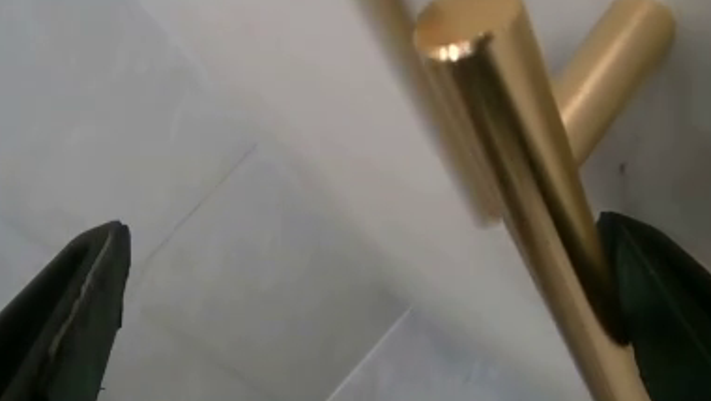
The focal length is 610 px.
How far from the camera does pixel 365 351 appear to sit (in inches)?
36.85

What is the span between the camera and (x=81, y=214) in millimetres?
647

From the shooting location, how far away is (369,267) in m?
0.877

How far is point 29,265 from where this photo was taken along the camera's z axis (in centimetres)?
65.3

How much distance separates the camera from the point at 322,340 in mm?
889
